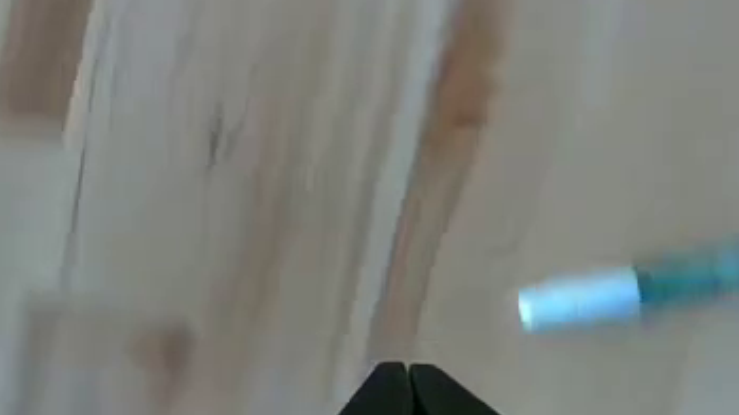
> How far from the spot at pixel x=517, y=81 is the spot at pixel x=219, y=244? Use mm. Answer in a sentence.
They're about 89 mm apart.
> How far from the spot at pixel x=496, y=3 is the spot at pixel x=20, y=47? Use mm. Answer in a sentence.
They're about 122 mm apart.
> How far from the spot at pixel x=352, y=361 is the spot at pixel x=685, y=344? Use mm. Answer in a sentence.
They're about 93 mm apart.
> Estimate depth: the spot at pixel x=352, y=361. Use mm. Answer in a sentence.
I'd estimate 180 mm.
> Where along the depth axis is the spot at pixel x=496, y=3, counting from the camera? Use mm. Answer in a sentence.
The camera is 187 mm from the spot at pixel x=496, y=3.
